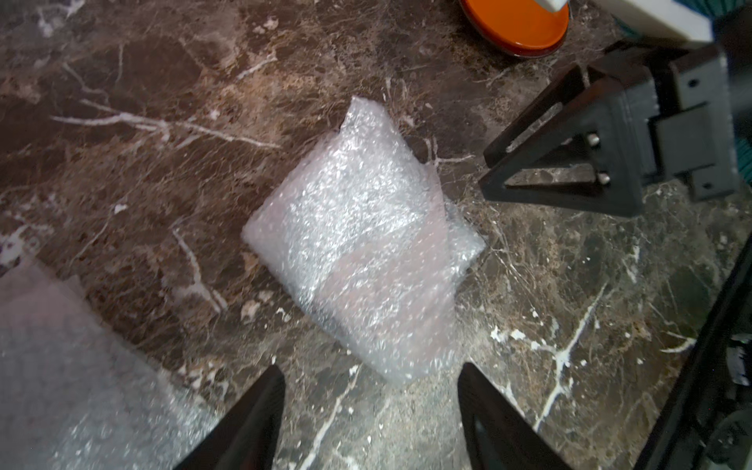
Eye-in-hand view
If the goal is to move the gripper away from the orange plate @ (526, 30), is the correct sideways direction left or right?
Left
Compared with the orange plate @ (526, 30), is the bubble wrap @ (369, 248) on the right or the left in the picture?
Left
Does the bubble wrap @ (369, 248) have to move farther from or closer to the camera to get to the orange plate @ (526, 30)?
Farther
